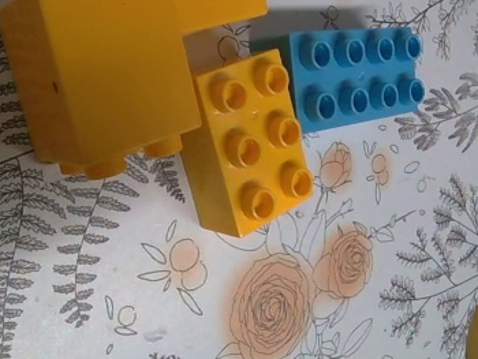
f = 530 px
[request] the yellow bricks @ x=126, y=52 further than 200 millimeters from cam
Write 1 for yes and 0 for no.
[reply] 0
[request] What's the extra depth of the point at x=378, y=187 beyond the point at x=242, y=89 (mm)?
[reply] 77 millimeters
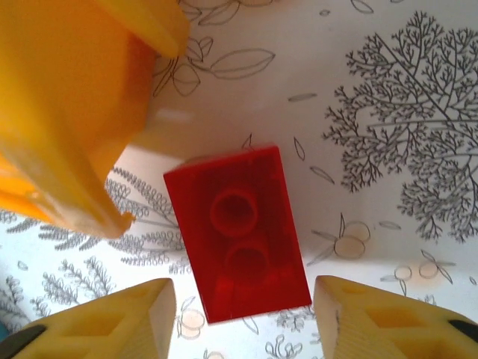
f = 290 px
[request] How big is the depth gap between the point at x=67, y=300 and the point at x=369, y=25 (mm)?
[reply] 24 millimeters
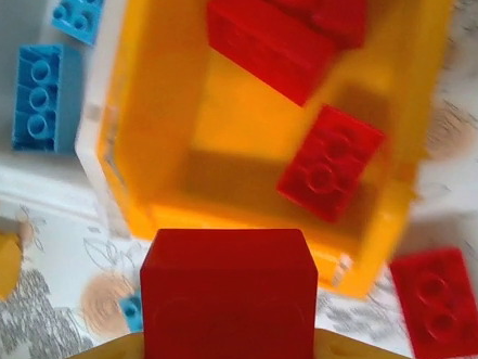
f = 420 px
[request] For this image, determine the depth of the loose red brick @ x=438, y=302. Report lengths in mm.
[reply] 192 millimeters
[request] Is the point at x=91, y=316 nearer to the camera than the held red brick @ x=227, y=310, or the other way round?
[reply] The held red brick @ x=227, y=310
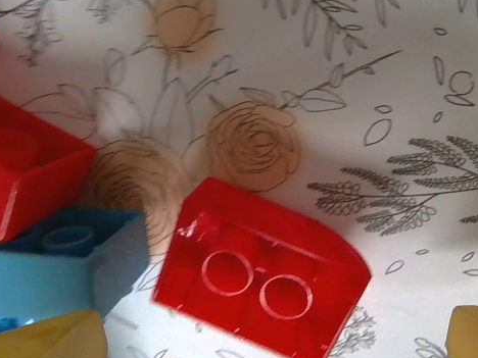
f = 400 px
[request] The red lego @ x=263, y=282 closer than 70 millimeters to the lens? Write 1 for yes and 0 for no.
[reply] 0
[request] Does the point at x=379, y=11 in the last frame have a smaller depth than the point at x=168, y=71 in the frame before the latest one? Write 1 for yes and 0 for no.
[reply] 1
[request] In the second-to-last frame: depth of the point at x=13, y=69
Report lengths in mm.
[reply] 250 millimeters
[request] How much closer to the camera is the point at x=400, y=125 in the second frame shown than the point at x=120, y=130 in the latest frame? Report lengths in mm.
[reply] 23 millimeters
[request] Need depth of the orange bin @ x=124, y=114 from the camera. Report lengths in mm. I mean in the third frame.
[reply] 173 millimeters
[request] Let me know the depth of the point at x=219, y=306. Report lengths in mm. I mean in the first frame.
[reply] 175 millimeters
